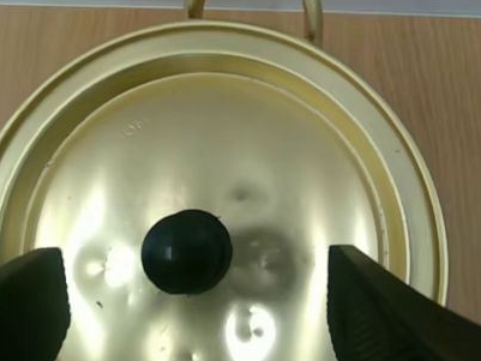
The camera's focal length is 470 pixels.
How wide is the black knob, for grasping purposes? roughly 2.9 cm
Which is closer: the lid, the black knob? the black knob
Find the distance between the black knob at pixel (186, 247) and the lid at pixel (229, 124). roughly 5.5 cm
